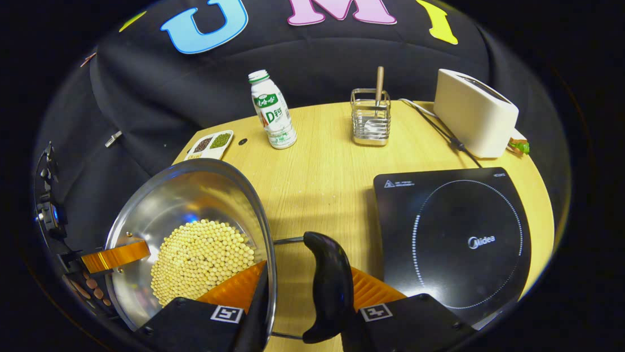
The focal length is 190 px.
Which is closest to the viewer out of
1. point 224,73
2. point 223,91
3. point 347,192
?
point 347,192

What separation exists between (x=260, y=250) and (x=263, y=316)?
100 mm

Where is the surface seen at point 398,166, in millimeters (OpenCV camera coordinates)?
(164, -22, 317)

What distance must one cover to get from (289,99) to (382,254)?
0.644m

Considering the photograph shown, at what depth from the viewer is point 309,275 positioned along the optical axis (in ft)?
0.698

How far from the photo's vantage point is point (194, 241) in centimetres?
17.3

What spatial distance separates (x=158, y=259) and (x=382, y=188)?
336 mm

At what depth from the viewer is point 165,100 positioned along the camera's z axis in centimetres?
48.6

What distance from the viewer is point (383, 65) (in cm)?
50.0

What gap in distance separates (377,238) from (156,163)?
3.142 feet

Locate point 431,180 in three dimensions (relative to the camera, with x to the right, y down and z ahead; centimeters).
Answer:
(17.2, 0.4, 21.8)

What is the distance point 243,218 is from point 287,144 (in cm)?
26.5

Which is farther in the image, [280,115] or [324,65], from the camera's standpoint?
[324,65]

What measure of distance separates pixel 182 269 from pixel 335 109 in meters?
0.556

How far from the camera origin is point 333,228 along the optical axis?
260 millimetres

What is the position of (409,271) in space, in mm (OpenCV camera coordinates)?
(107, 113, 147)

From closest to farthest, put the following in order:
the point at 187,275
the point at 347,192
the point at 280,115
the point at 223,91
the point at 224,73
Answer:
the point at 187,275
the point at 347,192
the point at 280,115
the point at 224,73
the point at 223,91

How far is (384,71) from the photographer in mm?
519

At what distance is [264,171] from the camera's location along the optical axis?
37.2cm

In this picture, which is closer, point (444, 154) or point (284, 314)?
point (284, 314)

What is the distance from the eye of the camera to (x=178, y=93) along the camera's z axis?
494mm

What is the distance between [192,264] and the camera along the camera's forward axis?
15.1cm

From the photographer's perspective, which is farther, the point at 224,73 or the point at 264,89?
the point at 224,73
